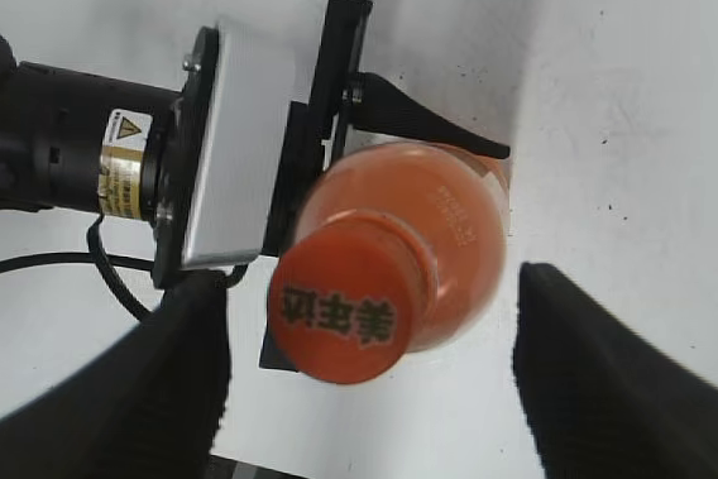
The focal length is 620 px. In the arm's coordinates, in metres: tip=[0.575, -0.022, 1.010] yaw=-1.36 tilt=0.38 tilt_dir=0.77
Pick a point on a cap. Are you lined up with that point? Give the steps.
Cap: at (346, 305)
Where the gripper would land: (373, 314)
Error right in the image ≈ -0.002 m
Error up in the image ≈ 0.005 m
Image right, in the arm's axes = (cos(yaw), sin(yaw)) = (cos(-1.36), sin(-1.36)) = (0.209, -0.978)
Image up, in the arm's axes = (-sin(yaw), cos(yaw)) = (0.978, 0.209)
Move = error right × image right + error up × image up = -0.002 × (0.209, -0.978) + 0.005 × (0.978, 0.209) = (0.004, 0.003) m
New position = tip + move = (0.575, -0.022) + (0.004, 0.003) = (0.579, -0.019) m
Length of the move = √(0.004² + 0.003²) = 0.005 m
Lined up (within 0.02 m)? 0.005 < 0.02, so yes
